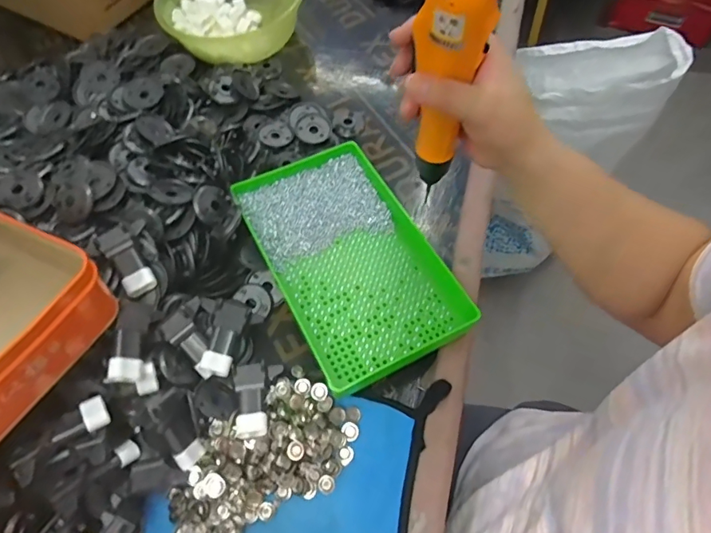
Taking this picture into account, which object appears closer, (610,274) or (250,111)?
(610,274)

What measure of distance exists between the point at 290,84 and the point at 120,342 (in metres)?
0.403

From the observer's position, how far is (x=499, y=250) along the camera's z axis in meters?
1.137

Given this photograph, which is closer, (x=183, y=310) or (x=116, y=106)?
(x=183, y=310)

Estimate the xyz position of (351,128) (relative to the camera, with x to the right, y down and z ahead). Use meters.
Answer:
(-0.005, -0.170, 0.581)

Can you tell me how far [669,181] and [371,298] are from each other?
1.567 m

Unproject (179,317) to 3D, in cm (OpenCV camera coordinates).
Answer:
(-15.3, 4.4, 41.2)

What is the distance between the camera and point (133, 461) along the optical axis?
38.2 cm

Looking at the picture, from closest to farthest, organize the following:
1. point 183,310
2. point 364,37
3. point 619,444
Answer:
point 619,444 → point 183,310 → point 364,37

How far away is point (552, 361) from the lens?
0.997 metres

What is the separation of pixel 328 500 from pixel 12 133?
1.744 ft

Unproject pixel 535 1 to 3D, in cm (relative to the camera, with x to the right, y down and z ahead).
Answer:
(57.3, -84.3, 150.1)

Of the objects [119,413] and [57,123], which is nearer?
[119,413]

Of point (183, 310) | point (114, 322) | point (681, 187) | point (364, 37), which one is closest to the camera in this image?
point (114, 322)

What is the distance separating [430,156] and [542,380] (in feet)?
2.496

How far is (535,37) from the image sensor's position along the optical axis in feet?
5.394

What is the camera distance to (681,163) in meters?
1.540

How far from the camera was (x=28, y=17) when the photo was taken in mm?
697

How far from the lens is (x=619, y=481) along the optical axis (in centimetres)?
27.6

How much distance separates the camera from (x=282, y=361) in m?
0.447

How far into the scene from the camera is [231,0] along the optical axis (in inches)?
27.04

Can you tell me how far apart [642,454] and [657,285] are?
15.9 centimetres

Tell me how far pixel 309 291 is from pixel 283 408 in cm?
11.0
